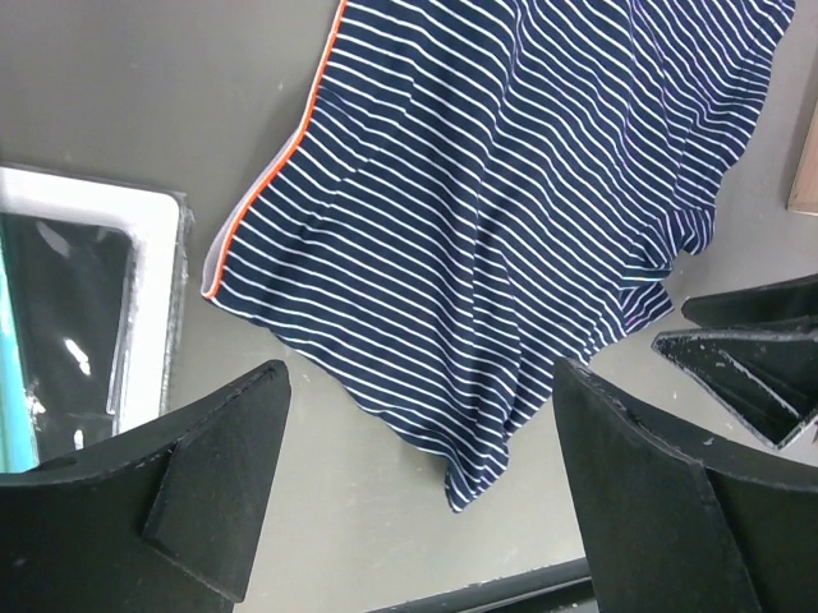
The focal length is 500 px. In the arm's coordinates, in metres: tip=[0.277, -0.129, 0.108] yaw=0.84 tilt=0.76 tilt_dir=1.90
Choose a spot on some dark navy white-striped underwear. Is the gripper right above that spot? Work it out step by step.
Dark navy white-striped underwear: pixel (499, 171)
Going straight down, the gripper lands at: (339, 310)
Error right in the picture ≈ 0.079 m
Error up in the picture ≈ 0.062 m
Picture right, in the arm's axes = (cos(yaw), sin(yaw)) = (cos(0.84), sin(0.84)) = (0.667, 0.745)
Picture up, in the arm's axes = (-sin(yaw), cos(yaw)) = (-0.745, 0.667)
Move = error right × picture right + error up × picture up = 0.079 × (0.667, 0.745) + 0.062 × (-0.745, 0.667) = (0.007, 0.100) m
Target = tip + move = (0.277, -0.129) + (0.007, 0.100) = (0.284, -0.029) m
Length of the move = √(0.007² + 0.100²) = 0.100 m
Lined up (within 0.02 m)? 0.100 ≥ 0.02, so no
